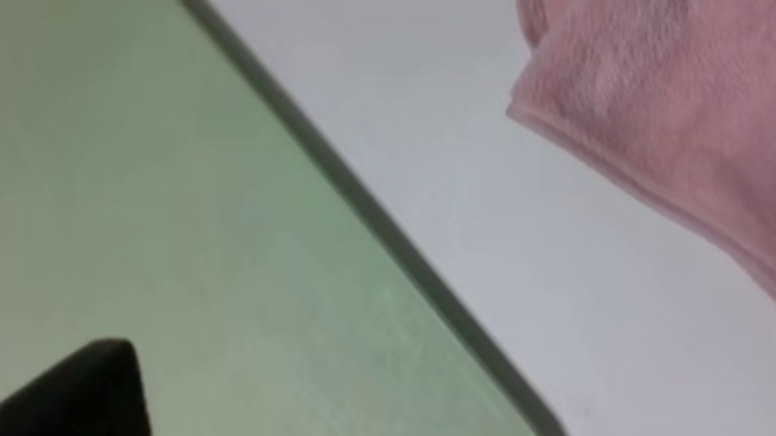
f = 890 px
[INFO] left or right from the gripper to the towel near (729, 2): right
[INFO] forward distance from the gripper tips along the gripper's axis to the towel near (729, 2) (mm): 224
